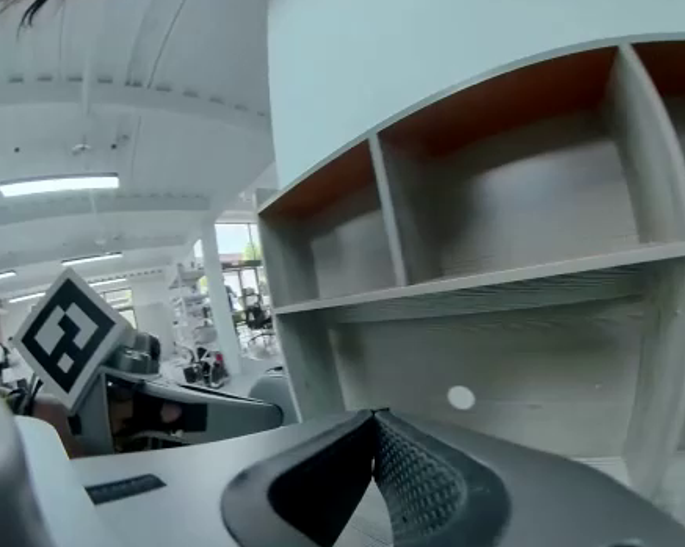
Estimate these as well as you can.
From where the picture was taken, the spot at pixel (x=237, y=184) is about 310.9 cm away.
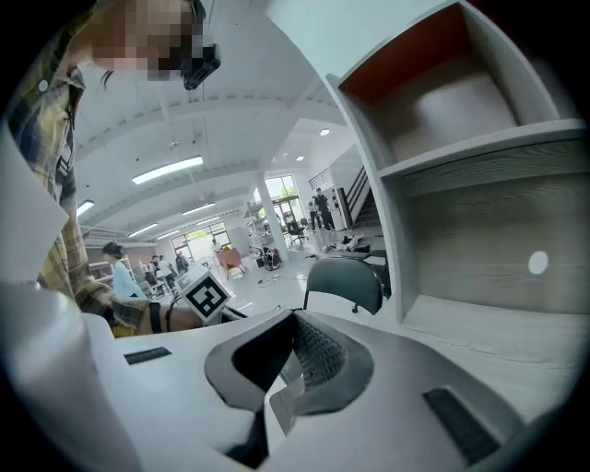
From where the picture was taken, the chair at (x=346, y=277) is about 57.9 cm away.
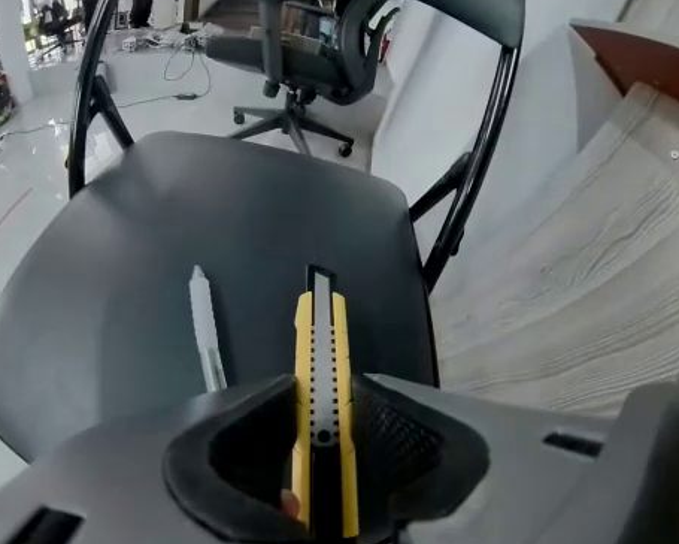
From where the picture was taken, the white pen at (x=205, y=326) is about 13.2 cm away.
